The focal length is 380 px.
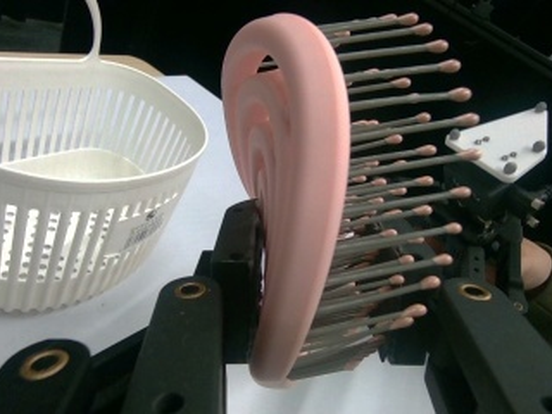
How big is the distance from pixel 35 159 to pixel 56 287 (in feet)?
0.34

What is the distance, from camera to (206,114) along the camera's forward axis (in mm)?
520

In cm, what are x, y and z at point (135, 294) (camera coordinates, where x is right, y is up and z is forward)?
(-9.4, -5.8, 24.9)

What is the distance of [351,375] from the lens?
0.29 m

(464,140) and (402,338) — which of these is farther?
(464,140)

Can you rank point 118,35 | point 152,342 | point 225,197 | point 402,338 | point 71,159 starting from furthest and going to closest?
1. point 118,35
2. point 225,197
3. point 71,159
4. point 402,338
5. point 152,342

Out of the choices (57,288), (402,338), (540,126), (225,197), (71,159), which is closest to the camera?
(402,338)

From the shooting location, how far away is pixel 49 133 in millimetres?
254

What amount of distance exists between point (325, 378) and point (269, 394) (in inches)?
1.98

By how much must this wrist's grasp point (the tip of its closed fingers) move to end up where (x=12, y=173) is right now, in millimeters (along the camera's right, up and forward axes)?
(-111, 20, 29)

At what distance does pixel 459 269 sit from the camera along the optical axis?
24.6cm

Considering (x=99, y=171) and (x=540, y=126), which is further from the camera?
(x=99, y=171)

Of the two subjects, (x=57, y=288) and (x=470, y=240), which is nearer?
(x=57, y=288)

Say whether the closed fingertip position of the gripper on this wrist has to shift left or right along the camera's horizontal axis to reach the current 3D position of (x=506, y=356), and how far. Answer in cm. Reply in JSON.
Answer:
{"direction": "right", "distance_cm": 2.5}

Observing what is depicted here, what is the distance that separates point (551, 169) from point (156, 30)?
141.5 cm

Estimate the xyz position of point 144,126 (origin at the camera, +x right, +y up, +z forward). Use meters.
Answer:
(-0.102, 0.062, 0.288)

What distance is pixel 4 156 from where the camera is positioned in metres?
0.23

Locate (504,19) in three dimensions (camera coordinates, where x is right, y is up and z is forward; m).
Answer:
(0.652, 0.534, 1.059)

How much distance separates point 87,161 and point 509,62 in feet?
3.90

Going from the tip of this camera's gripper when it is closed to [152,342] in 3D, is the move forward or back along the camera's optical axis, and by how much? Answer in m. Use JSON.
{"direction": "back", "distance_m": 0.056}

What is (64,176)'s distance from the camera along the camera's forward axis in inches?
10.79

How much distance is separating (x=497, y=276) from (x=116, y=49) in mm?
1573

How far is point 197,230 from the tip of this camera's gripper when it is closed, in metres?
0.23

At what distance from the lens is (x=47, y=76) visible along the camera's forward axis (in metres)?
0.23

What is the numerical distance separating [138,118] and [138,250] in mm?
110

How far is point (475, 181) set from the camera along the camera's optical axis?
0.24 m

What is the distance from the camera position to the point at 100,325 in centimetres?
22.1
